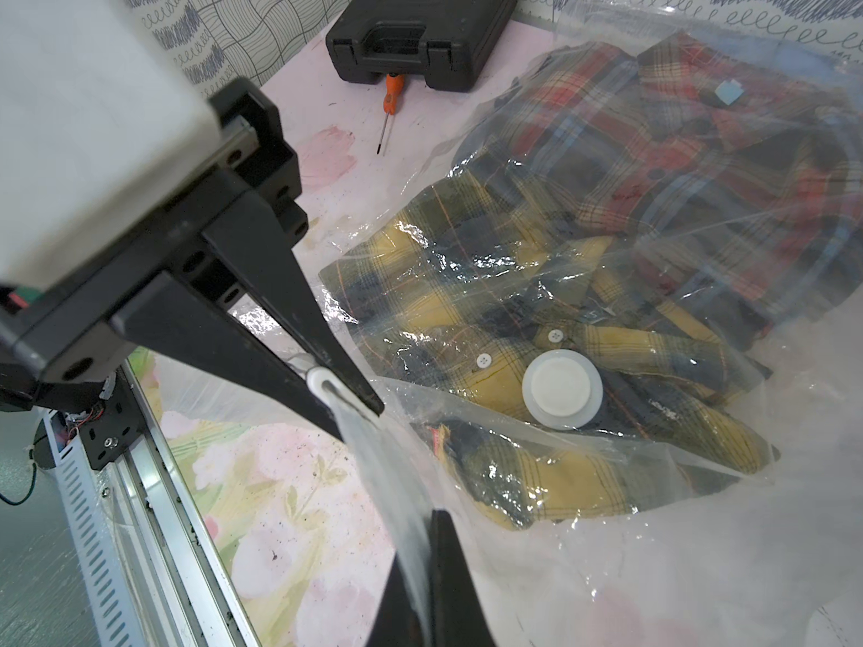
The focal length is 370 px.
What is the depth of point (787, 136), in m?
0.299
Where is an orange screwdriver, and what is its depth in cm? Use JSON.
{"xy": [395, 79], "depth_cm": 53.2}
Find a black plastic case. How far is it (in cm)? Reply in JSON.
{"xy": [432, 37], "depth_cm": 46.8}
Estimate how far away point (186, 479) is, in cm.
40.3
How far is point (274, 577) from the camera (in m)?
0.340
